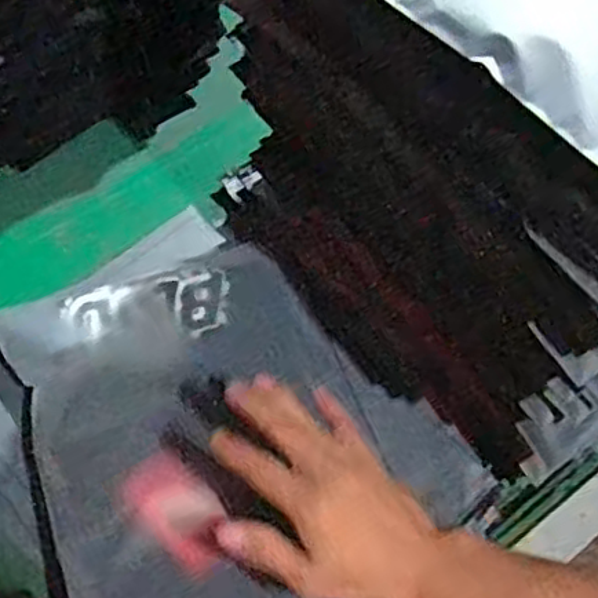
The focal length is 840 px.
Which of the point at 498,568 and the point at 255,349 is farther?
the point at 255,349

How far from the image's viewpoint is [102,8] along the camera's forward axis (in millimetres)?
712

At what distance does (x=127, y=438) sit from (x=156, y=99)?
0.334 meters

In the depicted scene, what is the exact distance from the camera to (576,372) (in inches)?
18.89

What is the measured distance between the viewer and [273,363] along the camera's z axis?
0.641 m

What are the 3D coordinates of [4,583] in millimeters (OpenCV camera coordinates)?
(-211, 204, 594)

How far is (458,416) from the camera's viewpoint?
65.9 cm

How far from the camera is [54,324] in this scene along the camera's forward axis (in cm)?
66.5

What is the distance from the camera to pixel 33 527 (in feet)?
1.993

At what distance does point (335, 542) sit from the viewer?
493mm

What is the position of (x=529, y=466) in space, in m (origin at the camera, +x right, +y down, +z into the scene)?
(0.170, 0.123, 0.613)

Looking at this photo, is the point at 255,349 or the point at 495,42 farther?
the point at 255,349

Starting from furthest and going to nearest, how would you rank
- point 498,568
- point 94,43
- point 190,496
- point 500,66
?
1. point 94,43
2. point 190,496
3. point 498,568
4. point 500,66

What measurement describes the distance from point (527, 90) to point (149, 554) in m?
0.383

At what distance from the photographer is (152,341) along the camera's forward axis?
2.149 ft

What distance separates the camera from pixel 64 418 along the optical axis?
61.8cm

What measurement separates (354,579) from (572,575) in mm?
126

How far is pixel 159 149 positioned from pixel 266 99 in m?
0.187

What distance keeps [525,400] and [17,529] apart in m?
0.376

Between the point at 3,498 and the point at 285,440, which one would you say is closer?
the point at 285,440

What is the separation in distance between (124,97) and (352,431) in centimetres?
39.2

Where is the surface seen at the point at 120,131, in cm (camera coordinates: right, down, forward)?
(-16.4, -15.4, 78.0)

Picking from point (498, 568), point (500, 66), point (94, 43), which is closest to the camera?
point (500, 66)
